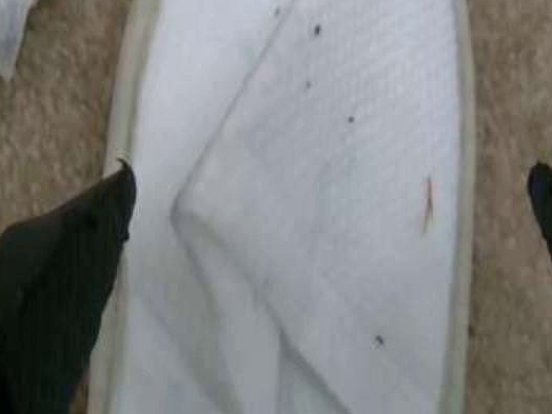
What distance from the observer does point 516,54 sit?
18.5cm

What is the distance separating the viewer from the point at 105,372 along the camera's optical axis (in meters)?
0.136

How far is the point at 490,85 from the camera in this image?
180 mm

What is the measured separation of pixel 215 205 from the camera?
0.482 ft

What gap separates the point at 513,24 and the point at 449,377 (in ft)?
0.346

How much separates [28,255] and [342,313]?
0.290 feet

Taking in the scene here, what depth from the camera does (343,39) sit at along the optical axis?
6.39 inches

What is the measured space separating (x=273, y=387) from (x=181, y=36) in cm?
8.2

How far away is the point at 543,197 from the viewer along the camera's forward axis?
11.6 cm

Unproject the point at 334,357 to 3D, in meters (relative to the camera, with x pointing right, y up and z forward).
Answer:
(0.017, -0.032, 0.144)

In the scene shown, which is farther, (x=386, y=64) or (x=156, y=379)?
(x=386, y=64)

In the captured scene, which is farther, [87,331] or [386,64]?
[386,64]

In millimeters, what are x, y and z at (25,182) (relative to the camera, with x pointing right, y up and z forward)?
(-72, 5, 148)

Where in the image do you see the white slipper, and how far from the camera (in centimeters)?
[294, 159], 15.4 centimeters

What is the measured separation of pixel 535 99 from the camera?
181 mm

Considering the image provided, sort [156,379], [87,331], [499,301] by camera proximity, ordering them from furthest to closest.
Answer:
[499,301], [156,379], [87,331]

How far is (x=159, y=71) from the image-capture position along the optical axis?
0.503ft

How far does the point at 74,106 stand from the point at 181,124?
3.4 cm
